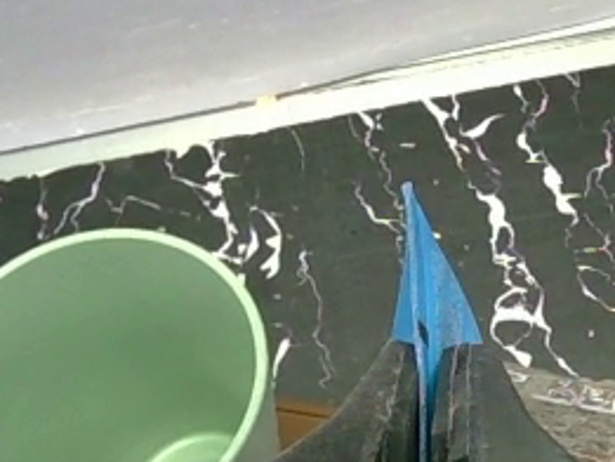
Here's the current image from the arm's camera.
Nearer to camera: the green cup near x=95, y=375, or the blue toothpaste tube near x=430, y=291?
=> blue toothpaste tube
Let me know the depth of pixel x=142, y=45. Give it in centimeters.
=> 47.2
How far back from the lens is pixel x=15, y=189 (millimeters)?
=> 476
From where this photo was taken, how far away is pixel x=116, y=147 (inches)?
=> 19.0
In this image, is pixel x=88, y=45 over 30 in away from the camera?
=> no
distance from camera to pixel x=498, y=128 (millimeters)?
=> 461
